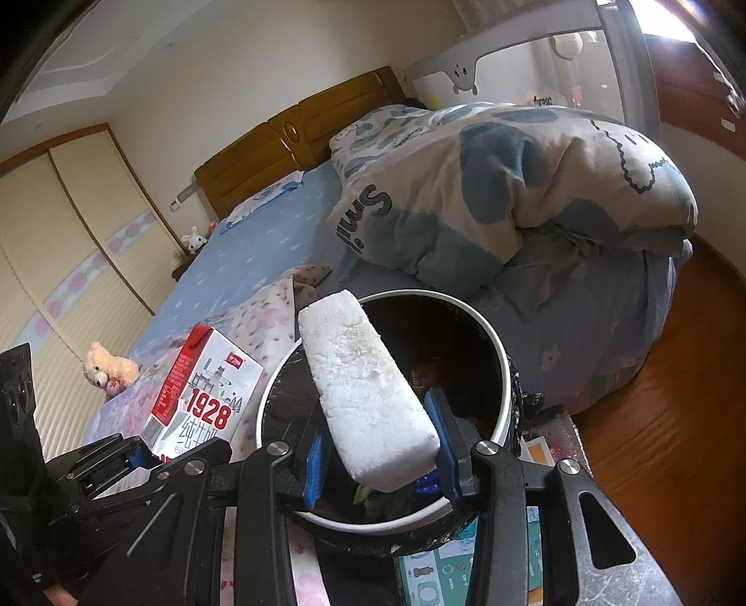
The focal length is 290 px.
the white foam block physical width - 2.8 cm
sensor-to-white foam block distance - 7.9 cm
